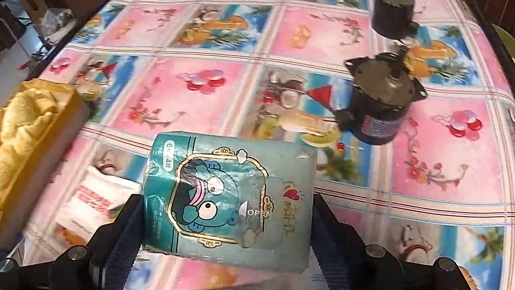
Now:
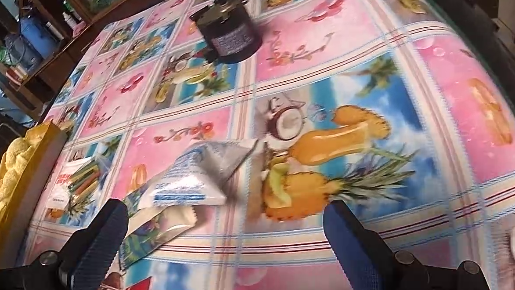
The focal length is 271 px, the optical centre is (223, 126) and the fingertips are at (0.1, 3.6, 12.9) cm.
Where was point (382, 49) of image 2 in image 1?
[500, 220]
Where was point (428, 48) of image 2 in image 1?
out of view
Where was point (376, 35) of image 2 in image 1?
[500, 199]
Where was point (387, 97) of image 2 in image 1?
[487, 274]
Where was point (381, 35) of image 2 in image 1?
[503, 203]
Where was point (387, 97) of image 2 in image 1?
[487, 273]
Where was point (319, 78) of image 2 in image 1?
[448, 222]
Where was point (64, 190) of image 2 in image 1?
[93, 219]
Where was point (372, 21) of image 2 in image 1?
[501, 178]
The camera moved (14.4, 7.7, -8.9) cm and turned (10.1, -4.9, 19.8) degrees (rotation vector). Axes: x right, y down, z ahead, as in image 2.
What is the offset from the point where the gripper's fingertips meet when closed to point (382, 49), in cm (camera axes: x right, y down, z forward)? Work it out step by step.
In image 1: (500, 220)
Lens distortion: too large to triangulate
Depth by eye ≈ 19.0 cm
Right of the camera ≈ 13.1 cm
Down from the camera ≈ -6.4 cm
From the fingertips = (right, down, depth) - fingertips = (13.1, -6.4, 19.0) - (0.1, 3.6, 12.9) = (13.0, -10.0, 6.1) cm
Between the fingers? no
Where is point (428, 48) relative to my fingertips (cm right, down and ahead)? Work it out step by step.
In image 1: out of view, so can't triangulate
Depth by eye ≈ 15.9 cm
Right of the camera ≈ 15.9 cm
Down from the camera ≈ -6.1 cm
From the fingertips = (right, down, depth) - fingertips = (15.9, -6.1, 15.9) - (0.1, 3.6, 12.9) = (15.8, -9.7, 3.0) cm
Between the fingers? no
